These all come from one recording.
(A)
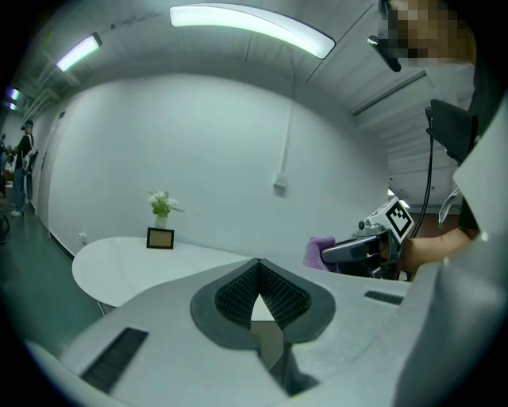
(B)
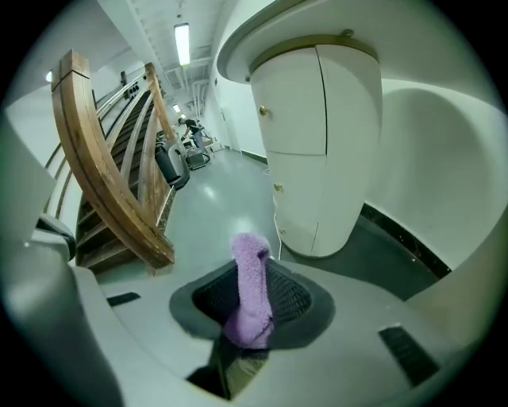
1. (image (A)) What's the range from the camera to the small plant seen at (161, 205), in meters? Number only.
0.542
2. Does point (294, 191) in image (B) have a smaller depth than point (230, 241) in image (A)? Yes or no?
yes
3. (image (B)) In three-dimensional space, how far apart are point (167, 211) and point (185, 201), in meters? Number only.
0.233
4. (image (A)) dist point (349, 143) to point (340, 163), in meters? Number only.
0.351
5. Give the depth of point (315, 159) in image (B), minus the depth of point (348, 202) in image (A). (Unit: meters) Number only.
-0.818
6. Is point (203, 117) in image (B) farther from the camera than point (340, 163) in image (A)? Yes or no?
yes
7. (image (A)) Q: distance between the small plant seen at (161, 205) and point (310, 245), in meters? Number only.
0.691
